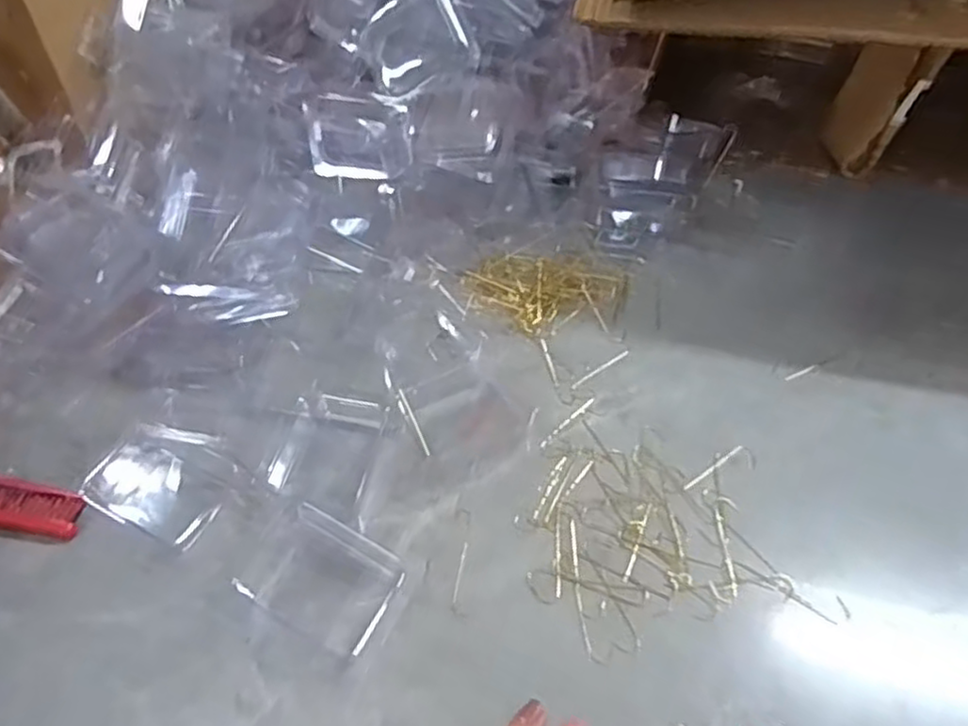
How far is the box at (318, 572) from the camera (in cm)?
39.5
